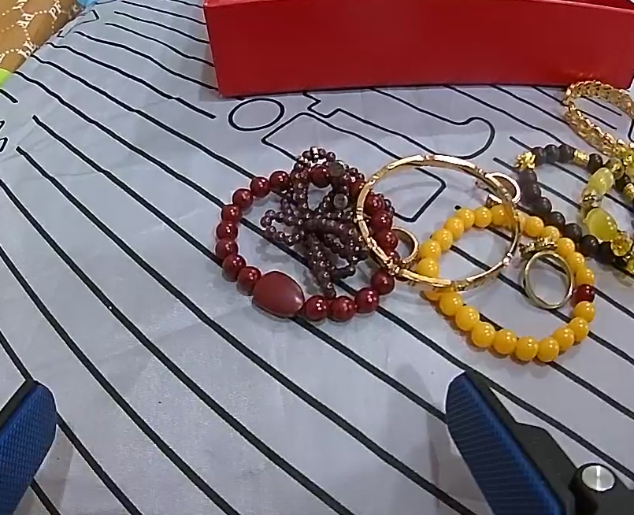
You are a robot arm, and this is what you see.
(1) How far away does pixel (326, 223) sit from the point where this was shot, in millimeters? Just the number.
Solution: 158
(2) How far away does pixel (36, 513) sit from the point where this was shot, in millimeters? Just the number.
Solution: 103
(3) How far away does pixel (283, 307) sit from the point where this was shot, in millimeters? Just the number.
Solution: 146
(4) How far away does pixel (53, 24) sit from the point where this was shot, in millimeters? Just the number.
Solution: 318
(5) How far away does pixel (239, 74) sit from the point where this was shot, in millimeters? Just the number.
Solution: 213
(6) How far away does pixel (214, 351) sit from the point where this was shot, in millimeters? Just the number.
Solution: 140
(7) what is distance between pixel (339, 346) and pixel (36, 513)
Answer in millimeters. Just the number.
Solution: 101
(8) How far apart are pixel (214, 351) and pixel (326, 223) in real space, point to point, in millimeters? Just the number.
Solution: 55
